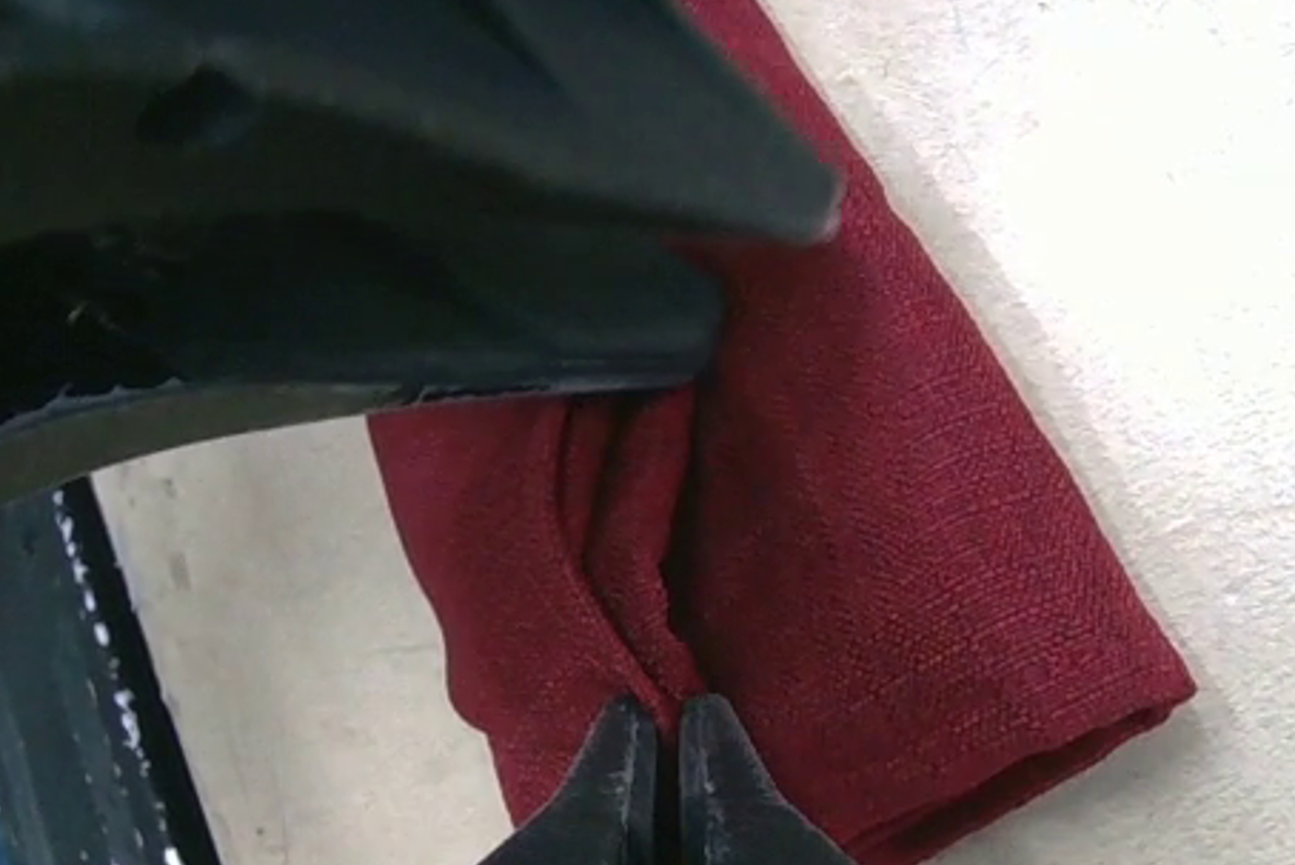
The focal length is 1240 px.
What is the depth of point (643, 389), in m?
0.170
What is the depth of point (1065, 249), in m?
0.165
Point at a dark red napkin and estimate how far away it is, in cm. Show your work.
Location: (797, 538)
Opposite edges: (425, 591), (937, 274)
Size in pixels = √((937 − 425)² + (591 − 274)²) = 602 px
Physical size ≈ 8.8 cm
Depth = focal length × physical size / size in pixels = 1240 × 8.8 / 602 = 18.1 cm
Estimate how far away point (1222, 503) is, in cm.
15.2
